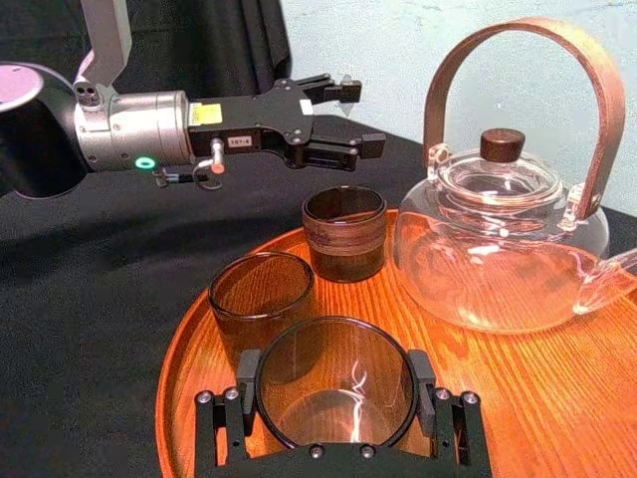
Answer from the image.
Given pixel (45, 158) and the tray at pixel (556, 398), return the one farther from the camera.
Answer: pixel (45, 158)
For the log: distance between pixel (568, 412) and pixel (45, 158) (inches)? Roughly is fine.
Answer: 15 in
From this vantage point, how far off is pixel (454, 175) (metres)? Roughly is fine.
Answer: 0.27 m
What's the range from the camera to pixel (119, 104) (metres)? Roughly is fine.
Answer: 0.29 m
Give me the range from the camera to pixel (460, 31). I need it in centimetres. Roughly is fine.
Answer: 50 cm
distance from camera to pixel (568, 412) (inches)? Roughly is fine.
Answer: 8 in
